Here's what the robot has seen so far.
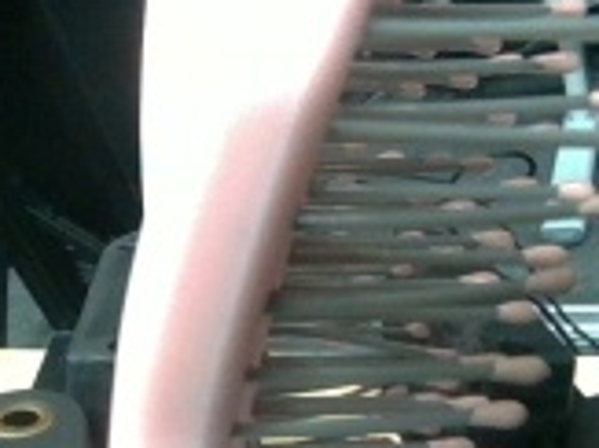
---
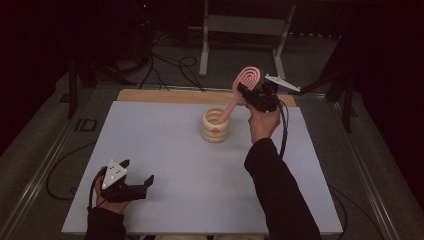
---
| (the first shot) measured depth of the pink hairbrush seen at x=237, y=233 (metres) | 0.056 |
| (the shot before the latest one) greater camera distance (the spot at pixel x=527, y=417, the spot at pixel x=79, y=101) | spot at pixel x=79, y=101 |
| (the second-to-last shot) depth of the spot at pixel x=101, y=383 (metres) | 0.077 |
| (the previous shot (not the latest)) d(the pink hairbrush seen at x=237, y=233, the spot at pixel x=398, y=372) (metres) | 0.026 |
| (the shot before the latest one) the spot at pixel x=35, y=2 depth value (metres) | 1.359 |
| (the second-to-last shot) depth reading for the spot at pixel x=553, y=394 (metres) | 0.079 |
